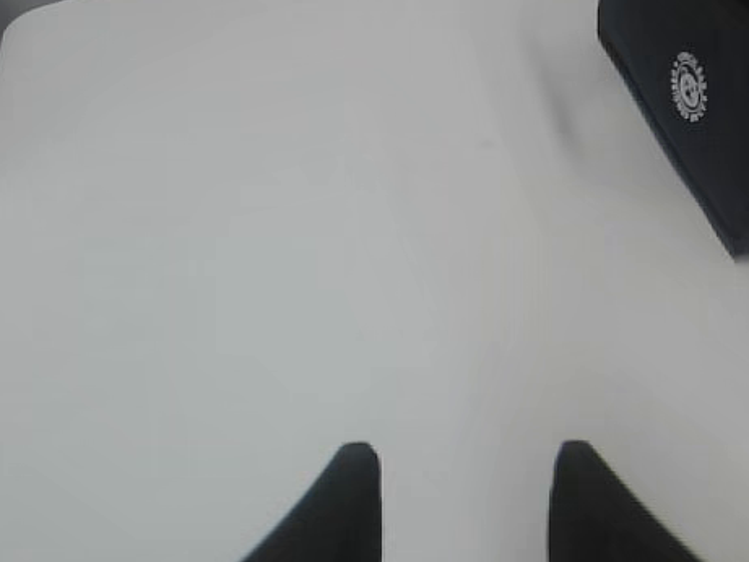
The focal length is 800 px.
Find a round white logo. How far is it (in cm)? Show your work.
Position in the image: (688, 83)
Endpoints: (685, 52), (690, 122)
Apparent size = sqrt((690 - 685)**2 + (122 - 52)**2) = 70 px
Real size ~ 3.6 cm
Distance from the camera = focal length * real size / apparent size = 800 * 3.6 / 70 = 41.1 cm
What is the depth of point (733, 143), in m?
0.395
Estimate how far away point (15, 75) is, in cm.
64.1
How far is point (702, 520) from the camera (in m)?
0.345
